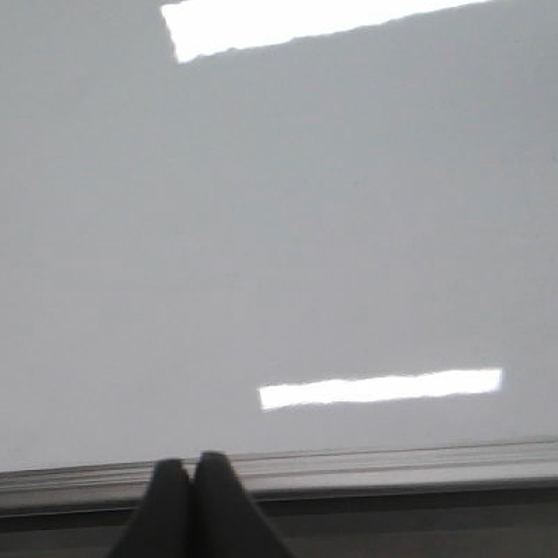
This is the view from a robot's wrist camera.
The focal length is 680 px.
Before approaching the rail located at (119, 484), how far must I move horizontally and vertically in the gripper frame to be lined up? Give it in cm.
left 3.4 cm; down 11.6 cm
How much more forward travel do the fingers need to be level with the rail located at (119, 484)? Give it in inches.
7.1 in
